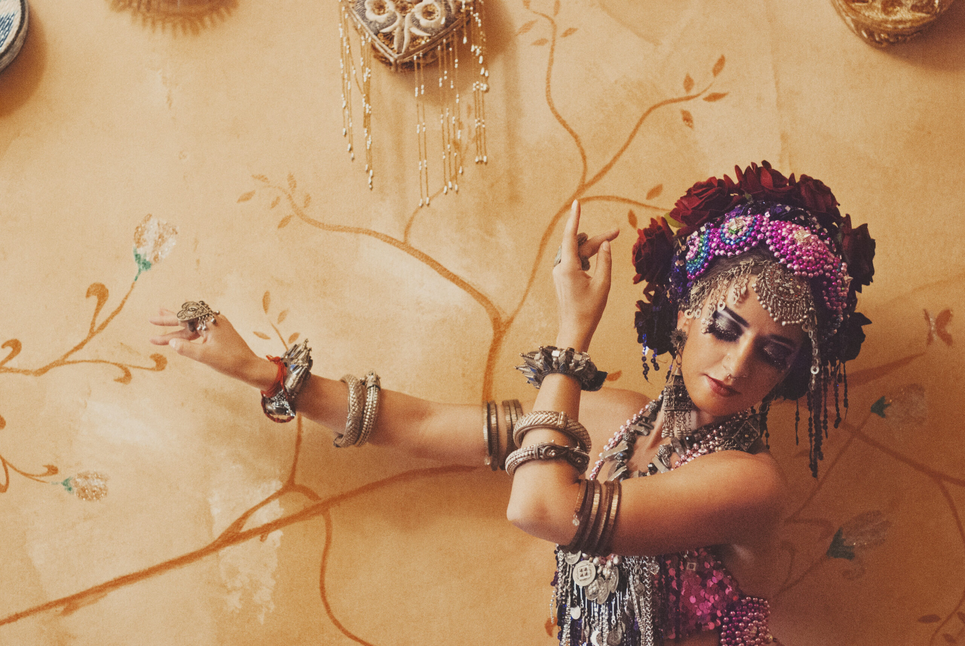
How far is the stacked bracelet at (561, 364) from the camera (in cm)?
222.0
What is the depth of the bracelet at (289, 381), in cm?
231.0
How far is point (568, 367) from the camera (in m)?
2.20
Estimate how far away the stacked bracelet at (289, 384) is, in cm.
231.0
